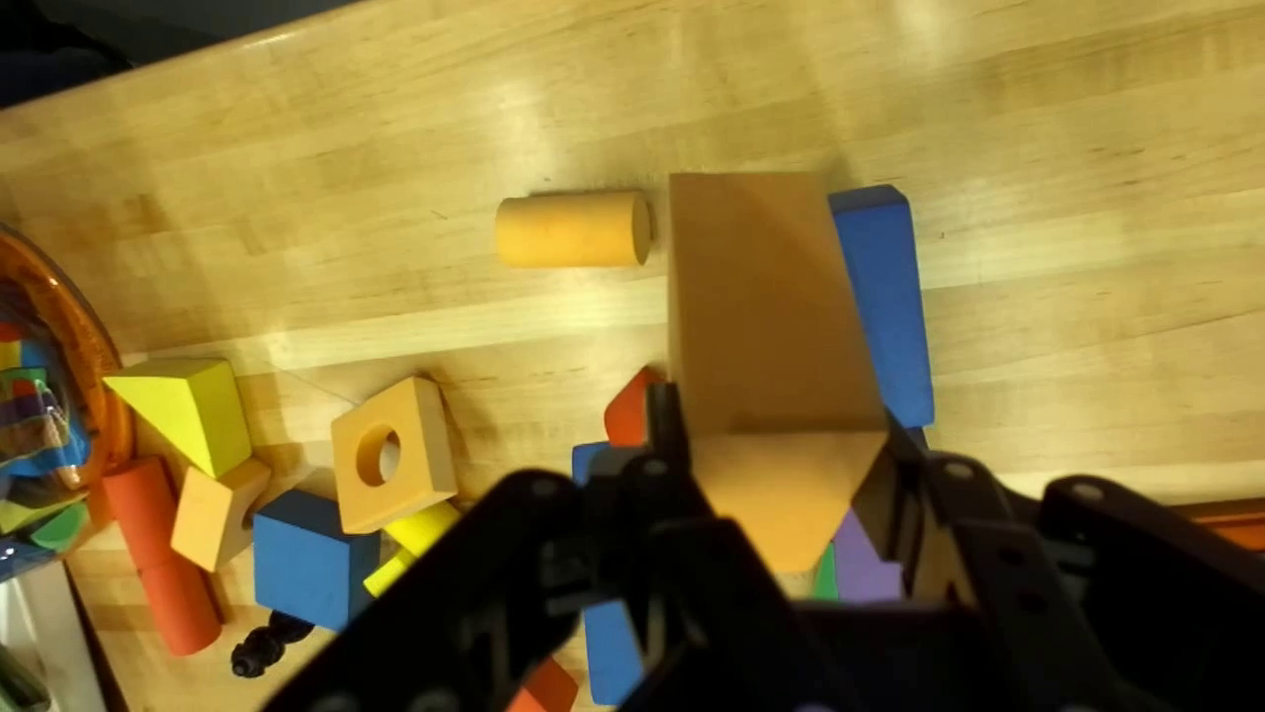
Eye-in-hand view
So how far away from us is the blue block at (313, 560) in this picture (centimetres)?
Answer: 48.4 cm
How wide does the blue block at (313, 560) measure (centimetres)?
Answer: 8.1 cm
